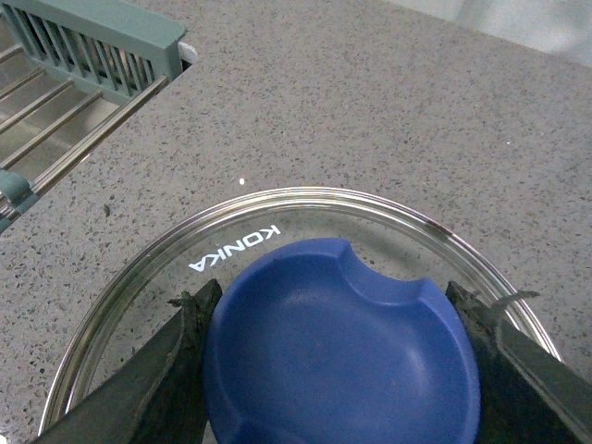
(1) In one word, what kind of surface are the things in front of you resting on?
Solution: Countertop
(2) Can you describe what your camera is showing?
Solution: A blue round object is held in dark gripper fingers over a clear, metal-rimmed lid marked KONKA on a speckled grey counter, with part of a grey-green rack at the upper left.
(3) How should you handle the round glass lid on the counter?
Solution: Grip it gently and keep it level, since glass can crack if it's dropped or knocked.
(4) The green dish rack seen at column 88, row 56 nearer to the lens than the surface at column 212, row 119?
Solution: no
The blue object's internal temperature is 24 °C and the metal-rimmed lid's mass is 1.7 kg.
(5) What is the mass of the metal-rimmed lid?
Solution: 1.7 kg
